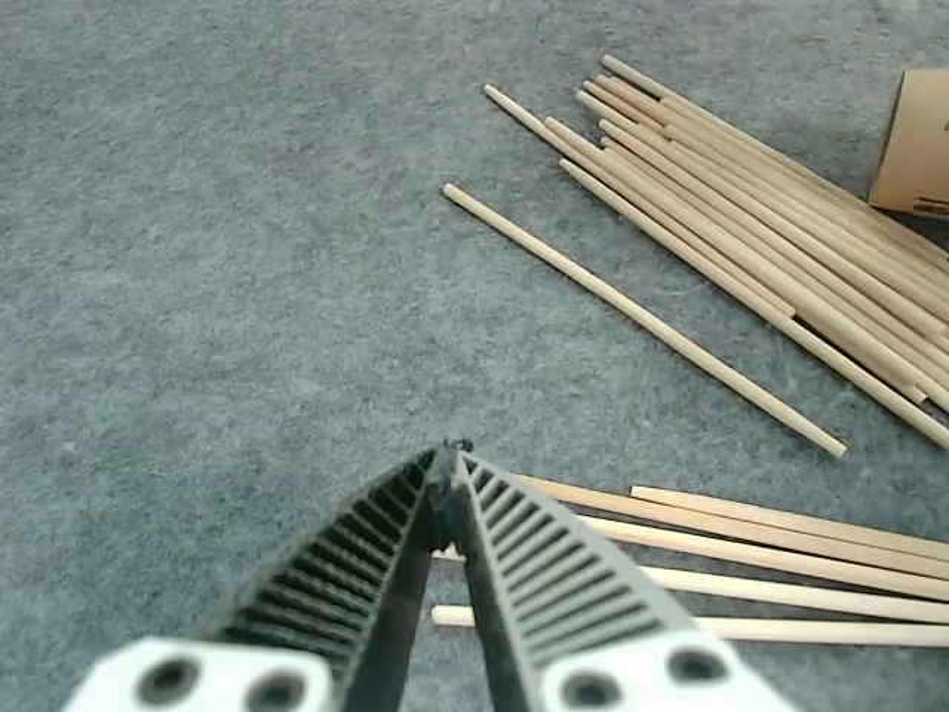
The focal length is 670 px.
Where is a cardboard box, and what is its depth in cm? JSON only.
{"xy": [914, 140], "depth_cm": 26.4}
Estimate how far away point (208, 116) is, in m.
0.362
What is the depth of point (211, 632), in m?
0.082
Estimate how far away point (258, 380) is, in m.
0.261
